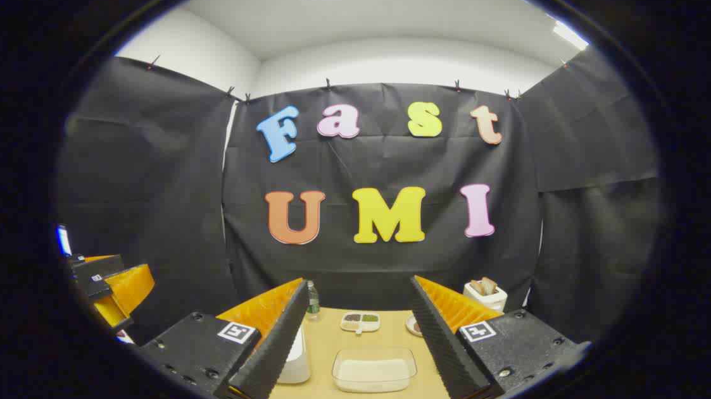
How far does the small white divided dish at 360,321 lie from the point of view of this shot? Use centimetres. 71.4 cm.
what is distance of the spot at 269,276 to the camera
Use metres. 0.984 m.
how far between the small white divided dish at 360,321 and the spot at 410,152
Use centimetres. 95.9 cm.
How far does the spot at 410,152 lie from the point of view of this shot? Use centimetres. 102.4 cm.
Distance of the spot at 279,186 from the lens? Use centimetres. 103.6 cm.
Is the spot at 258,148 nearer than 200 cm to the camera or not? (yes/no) Yes.
